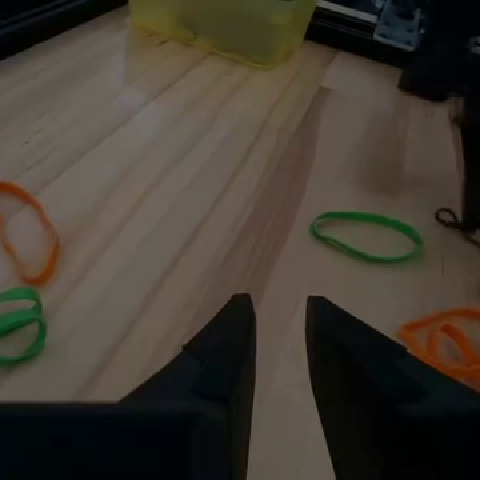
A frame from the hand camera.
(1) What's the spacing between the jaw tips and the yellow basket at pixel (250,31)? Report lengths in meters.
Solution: Roughly 0.374 m
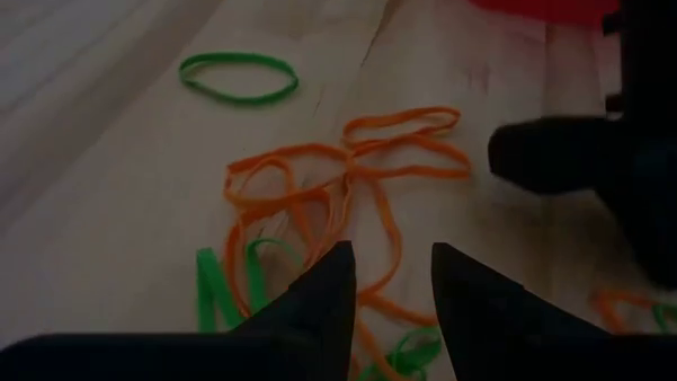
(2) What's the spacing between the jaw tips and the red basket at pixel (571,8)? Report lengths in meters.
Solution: Roughly 0.333 m
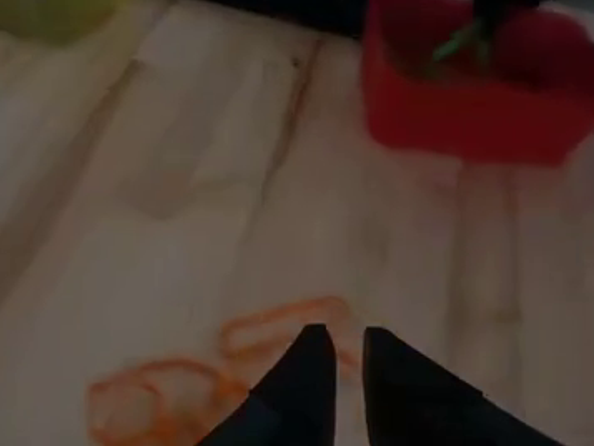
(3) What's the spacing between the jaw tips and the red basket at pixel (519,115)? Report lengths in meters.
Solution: Roughly 0.342 m
